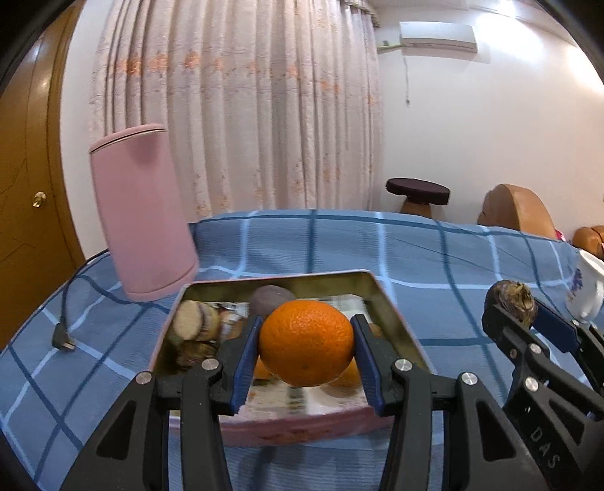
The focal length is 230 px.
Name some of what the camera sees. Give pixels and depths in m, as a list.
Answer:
- tin (393, 325): 0.191 m
- firm orange (307, 342): 0.093 m

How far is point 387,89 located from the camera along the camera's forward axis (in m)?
1.893

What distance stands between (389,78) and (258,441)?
9.350 feet

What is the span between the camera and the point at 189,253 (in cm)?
31.6

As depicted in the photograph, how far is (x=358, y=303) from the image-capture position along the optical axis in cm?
25.8

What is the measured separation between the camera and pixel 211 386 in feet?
0.213

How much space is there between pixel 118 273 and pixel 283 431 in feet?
0.997

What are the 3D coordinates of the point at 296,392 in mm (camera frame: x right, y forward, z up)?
(-6, 166, -106)

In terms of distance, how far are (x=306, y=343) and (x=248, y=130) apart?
1.195 metres

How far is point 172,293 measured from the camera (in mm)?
284

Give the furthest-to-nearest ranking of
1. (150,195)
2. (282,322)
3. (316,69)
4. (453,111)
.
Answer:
(453,111) > (316,69) > (150,195) > (282,322)

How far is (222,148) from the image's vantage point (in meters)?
0.961

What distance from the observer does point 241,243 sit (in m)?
0.356

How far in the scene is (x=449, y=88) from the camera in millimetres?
1511

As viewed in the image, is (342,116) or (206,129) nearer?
(206,129)

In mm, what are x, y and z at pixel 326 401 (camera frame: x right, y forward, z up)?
(18, 158, -111)

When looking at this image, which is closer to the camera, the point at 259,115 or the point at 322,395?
the point at 322,395

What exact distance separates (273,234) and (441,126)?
2459mm
